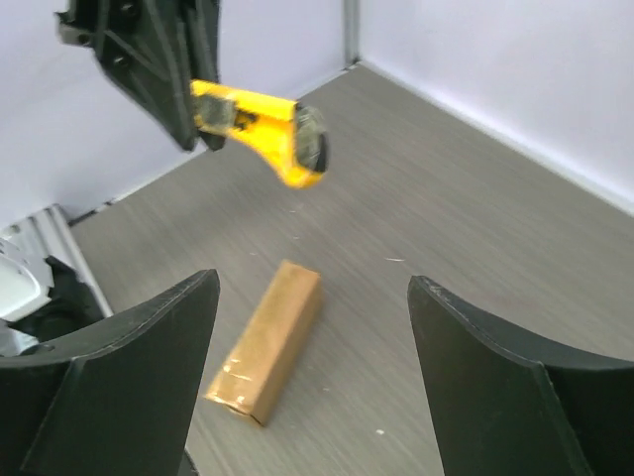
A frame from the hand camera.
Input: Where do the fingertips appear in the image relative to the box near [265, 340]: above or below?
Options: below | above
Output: above
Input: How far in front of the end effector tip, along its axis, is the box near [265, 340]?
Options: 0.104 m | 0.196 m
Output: 0.104 m
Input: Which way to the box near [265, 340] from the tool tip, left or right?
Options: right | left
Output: left
